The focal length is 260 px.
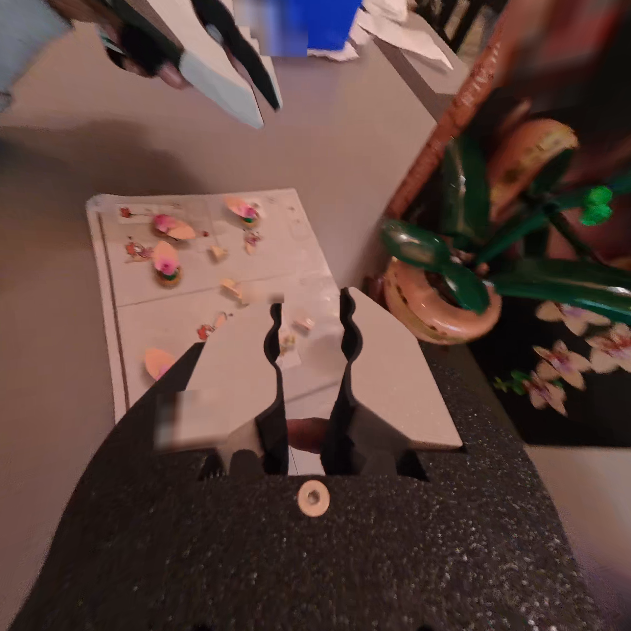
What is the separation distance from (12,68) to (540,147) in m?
0.347

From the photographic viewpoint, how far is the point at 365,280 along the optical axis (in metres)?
0.241

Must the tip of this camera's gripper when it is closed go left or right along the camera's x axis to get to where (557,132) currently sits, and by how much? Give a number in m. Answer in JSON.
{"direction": "right", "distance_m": 0.142}

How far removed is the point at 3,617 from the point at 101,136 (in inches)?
13.00

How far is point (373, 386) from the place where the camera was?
7.7 centimetres

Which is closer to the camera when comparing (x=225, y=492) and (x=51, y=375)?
(x=225, y=492)

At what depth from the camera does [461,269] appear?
0.480 ft

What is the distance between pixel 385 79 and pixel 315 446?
0.534 m

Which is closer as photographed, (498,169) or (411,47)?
(498,169)

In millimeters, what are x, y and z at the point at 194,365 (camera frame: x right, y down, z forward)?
(-38, 16, 83)

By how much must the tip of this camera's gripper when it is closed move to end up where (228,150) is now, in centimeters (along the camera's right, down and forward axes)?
(-8.9, -16.1, 13.3)

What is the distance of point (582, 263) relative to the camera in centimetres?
14.1

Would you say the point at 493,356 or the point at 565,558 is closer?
the point at 565,558

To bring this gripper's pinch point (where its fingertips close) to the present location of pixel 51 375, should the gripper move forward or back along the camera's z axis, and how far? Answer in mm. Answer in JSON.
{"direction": "forward", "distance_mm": 20}

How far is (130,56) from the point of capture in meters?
0.170

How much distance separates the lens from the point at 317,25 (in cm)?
36.8

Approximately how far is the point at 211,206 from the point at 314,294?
124mm

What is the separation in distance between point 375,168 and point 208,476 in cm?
35.5

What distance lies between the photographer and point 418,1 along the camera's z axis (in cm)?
193.5

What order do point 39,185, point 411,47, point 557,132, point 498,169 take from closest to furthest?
point 557,132 → point 498,169 → point 39,185 → point 411,47

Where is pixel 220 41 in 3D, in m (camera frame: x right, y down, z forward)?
(-0.066, -0.190, 0.184)

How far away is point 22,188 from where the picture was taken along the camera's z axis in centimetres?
20.5

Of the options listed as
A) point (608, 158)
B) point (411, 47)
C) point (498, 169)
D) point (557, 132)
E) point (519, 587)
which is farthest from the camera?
point (411, 47)

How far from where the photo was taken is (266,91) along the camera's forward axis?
7.63 inches

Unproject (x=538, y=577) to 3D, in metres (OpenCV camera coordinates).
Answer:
(0.035, 0.041, 0.042)

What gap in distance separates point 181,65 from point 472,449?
23.5cm

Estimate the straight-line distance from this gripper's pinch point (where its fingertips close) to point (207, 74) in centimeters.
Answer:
15.2
